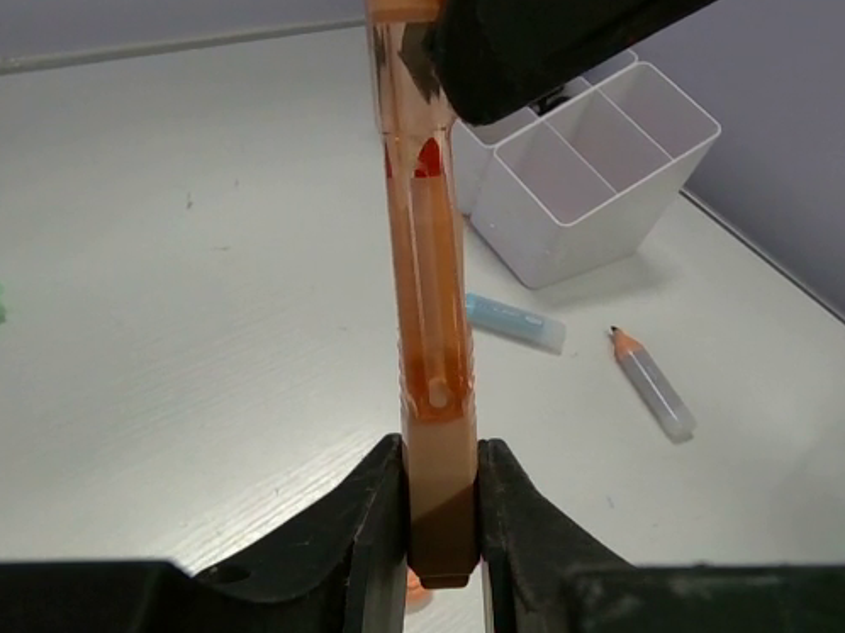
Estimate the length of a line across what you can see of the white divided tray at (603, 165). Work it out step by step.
Real size ≈ 13.4 cm
Opposite edges: (563, 104), (625, 253)
Size in the image = √((625 - 563)² + (253 - 104)²) = 161 px
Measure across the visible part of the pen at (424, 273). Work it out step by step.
Real size ≈ 1.1 cm
Opposite edges: (394, 276), (462, 271)
Size in the image = √((462 - 394)² + (276 - 271)²) = 68 px
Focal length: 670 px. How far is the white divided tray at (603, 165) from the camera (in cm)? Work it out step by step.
Distance from the camera = focal length · real size / size in the image = 670 · 13.4 / 161 = 55.8 cm
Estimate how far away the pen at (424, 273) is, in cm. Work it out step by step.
Distance from the camera = focal length · real size / size in the image = 670 · 1.1 / 68 = 10.8 cm
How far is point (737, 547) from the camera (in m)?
0.44
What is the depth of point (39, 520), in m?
0.32
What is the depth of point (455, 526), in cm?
11.6
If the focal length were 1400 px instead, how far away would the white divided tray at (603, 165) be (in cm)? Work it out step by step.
Distance from the camera = focal length · real size / size in the image = 1400 · 13.4 / 161 = 116.5 cm
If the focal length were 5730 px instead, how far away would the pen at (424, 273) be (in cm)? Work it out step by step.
Distance from the camera = focal length · real size / size in the image = 5730 · 1.1 / 68 = 92.7 cm
